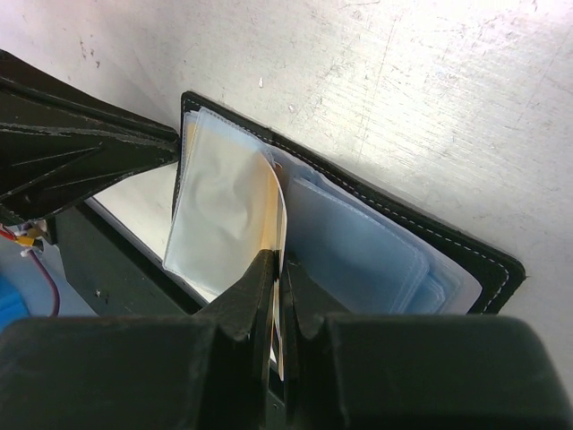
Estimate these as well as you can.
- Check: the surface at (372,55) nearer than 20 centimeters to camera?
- Yes
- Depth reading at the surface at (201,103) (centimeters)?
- 16.5 centimeters
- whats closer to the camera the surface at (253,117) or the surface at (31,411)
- The surface at (31,411)
